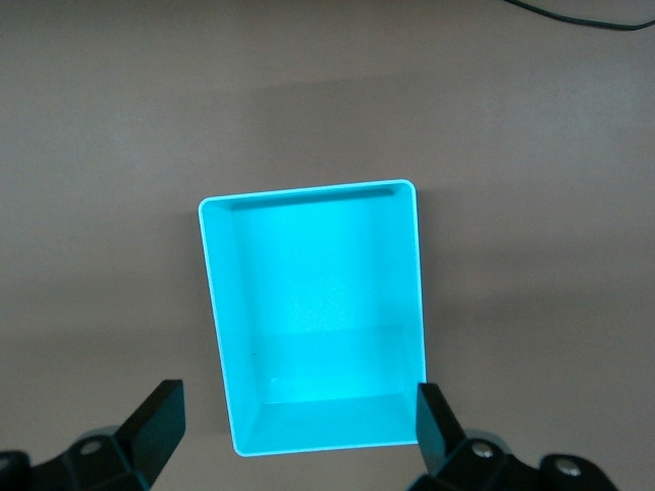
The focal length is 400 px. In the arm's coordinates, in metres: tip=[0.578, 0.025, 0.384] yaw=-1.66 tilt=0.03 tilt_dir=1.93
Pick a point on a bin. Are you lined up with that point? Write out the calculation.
Bin: at (317, 318)
Where the gripper would land: (327, 256)
Error right in the picture: about -0.014 m
Error up in the picture: about -0.086 m
Picture right, in the arm's axes = (cos(yaw), sin(yaw)) = (cos(-1.66), sin(-1.66)) = (-0.089, -0.996)
Picture up, in the arm's axes = (-sin(yaw), cos(yaw)) = (0.996, -0.089)
Move = error right * picture right + error up * picture up = -0.014 * (-0.089, -0.996) + (-0.086) * (0.996, -0.089) = (-0.084, 0.022) m
New position = tip + move = (0.578, 0.025) + (-0.084, 0.022) = (0.494, 0.047) m
Distance to move = sqrt((-0.084)^2 + 0.022^2) = 0.087 m
Lined up (within 0.02 m)? 0.087 >= 0.02, so no
